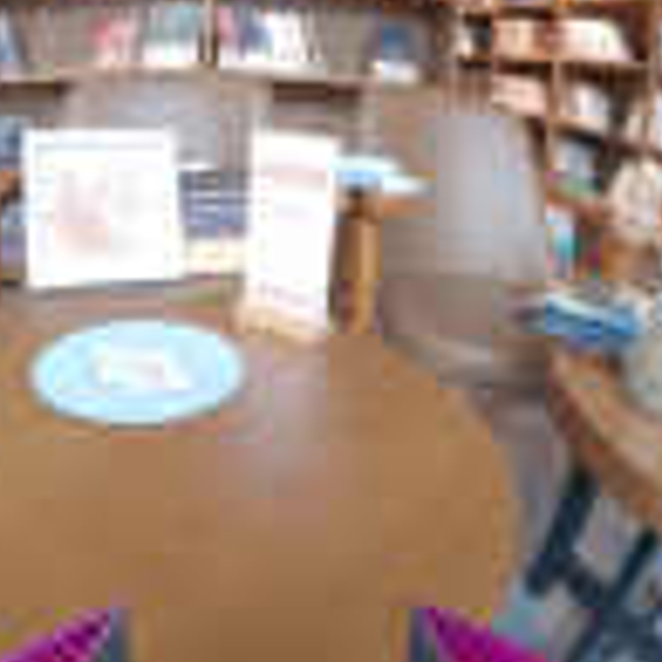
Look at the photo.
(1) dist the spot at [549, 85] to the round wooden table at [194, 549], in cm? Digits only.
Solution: 358.1
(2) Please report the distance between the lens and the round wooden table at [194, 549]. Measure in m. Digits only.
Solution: 0.347
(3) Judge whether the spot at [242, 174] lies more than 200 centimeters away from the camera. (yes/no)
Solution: no
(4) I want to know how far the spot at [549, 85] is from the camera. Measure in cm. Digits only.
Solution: 320.8
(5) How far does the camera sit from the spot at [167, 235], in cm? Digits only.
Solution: 104.8
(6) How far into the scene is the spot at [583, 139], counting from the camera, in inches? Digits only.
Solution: 121.5
